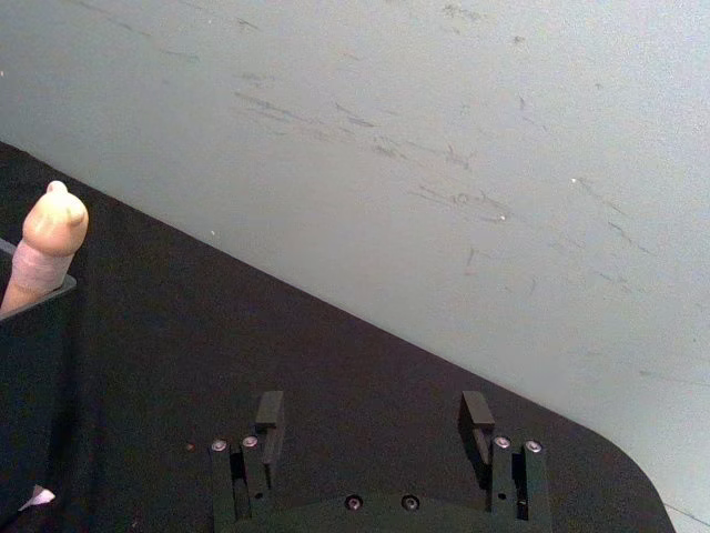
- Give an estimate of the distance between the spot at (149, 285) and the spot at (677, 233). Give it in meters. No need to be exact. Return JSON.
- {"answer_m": 0.44}
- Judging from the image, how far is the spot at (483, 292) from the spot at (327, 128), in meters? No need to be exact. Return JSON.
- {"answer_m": 0.21}
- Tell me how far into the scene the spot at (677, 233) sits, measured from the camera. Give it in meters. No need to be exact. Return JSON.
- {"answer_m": 0.35}
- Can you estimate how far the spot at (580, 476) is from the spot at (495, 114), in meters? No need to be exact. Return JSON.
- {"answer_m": 0.31}
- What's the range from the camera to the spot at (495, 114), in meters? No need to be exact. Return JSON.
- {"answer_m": 0.36}
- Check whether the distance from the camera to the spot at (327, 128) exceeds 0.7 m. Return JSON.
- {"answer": false}
